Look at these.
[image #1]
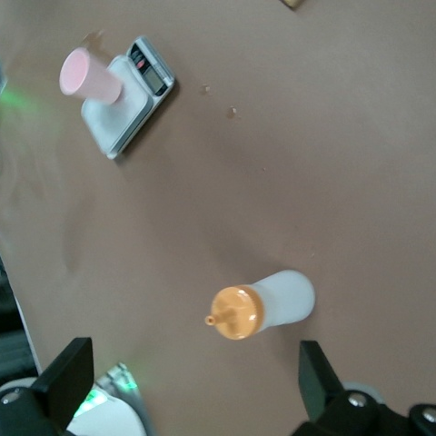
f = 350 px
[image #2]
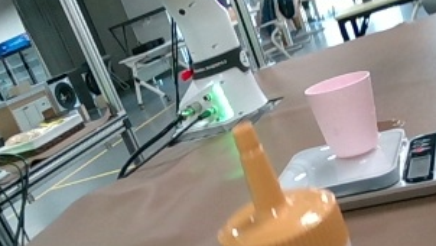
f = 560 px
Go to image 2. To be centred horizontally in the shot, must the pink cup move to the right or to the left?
left

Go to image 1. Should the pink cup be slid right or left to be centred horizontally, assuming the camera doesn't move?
right

